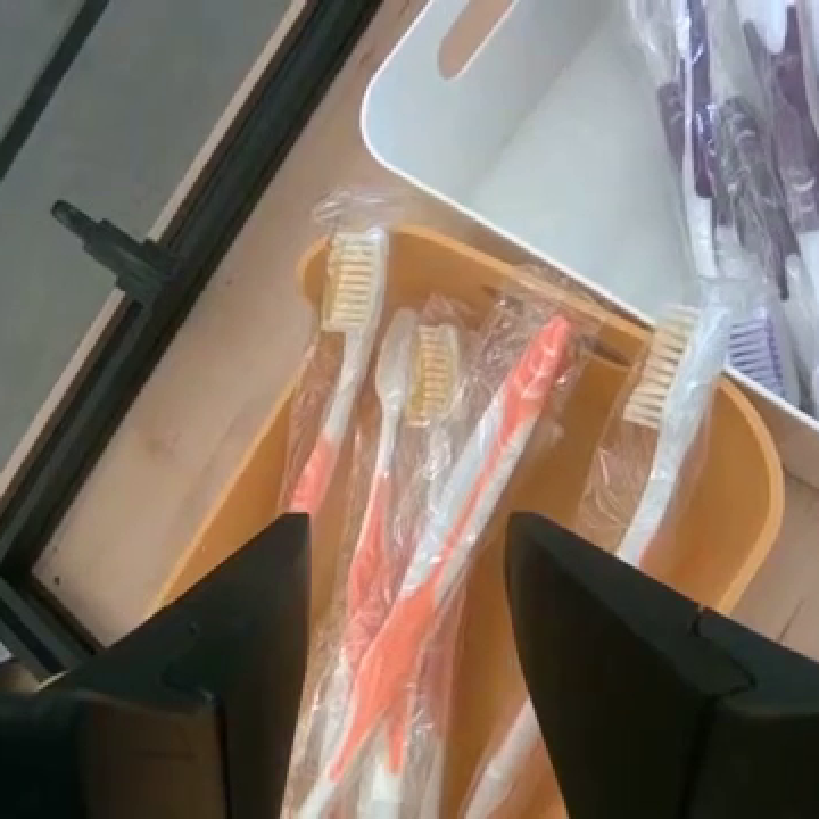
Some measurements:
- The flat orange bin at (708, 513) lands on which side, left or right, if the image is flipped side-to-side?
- left
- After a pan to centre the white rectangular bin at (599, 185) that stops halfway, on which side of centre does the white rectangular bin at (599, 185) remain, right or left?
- right
